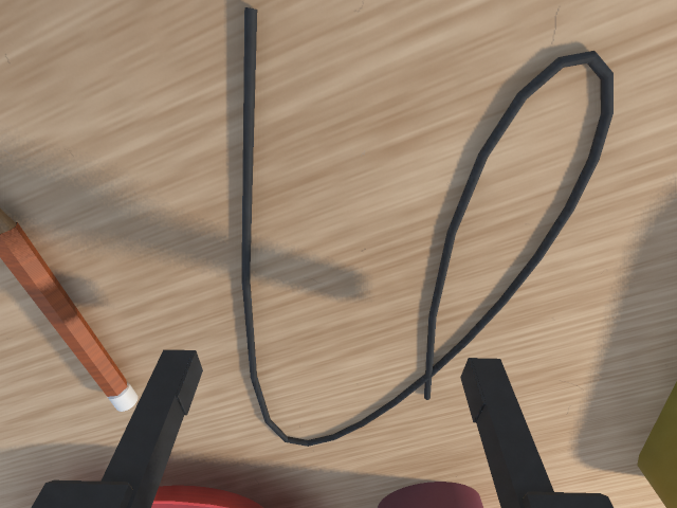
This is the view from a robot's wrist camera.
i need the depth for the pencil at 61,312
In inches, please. 5.1
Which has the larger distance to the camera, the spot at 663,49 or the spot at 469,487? spot at 469,487
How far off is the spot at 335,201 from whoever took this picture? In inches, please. 4.6
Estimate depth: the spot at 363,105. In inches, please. 4.0
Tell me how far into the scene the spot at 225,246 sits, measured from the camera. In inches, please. 4.9
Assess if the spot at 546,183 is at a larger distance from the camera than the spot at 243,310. nope
